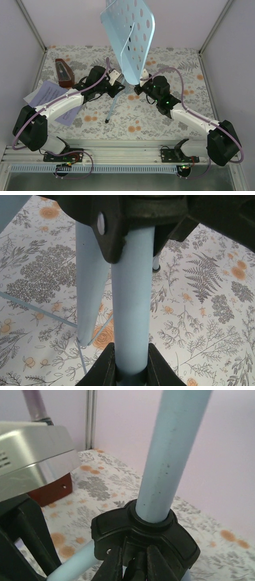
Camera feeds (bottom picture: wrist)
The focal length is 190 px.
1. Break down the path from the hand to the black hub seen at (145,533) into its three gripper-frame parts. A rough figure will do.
right 0 cm, up 1 cm and forward 1 cm
